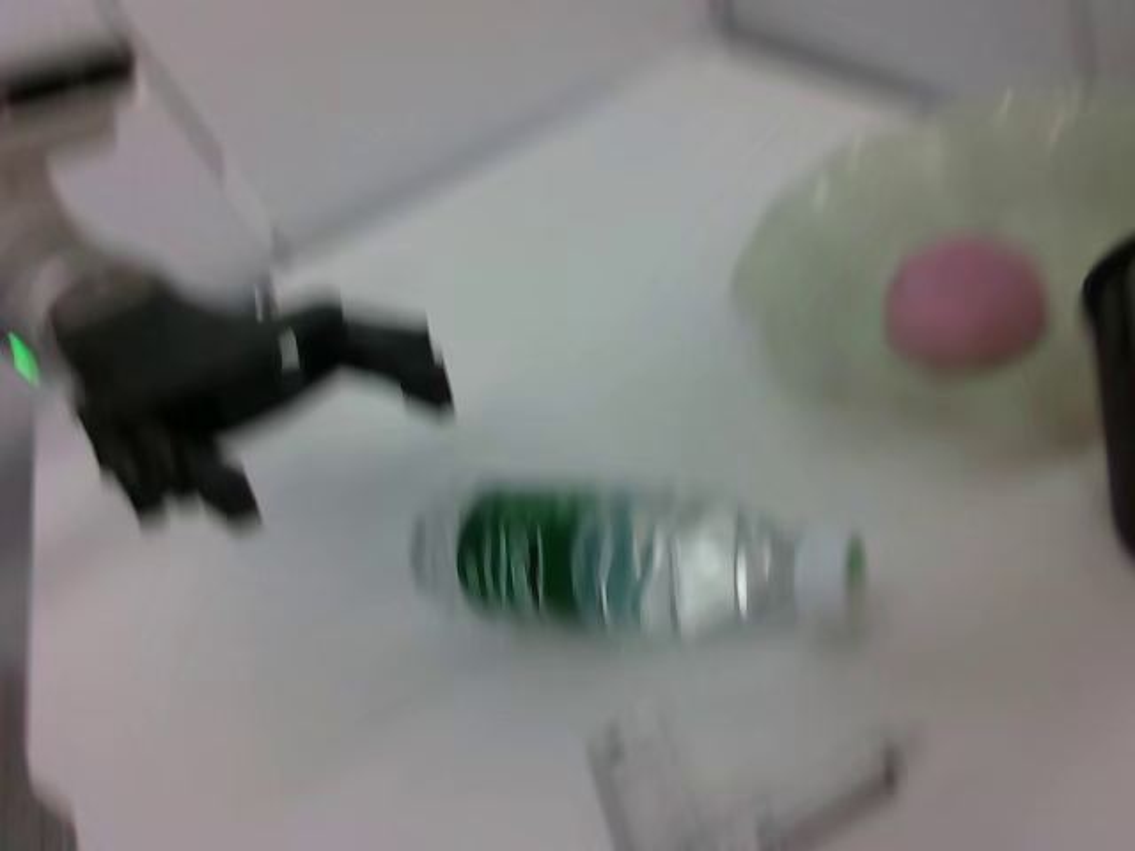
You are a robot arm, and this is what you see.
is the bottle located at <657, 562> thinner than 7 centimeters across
yep
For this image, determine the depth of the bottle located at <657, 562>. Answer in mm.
Roughly 381 millimeters from the viewpoint.
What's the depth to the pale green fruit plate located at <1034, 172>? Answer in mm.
Approximately 517 millimeters.
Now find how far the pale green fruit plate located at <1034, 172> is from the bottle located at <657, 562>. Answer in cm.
They're about 28.9 centimeters apart.
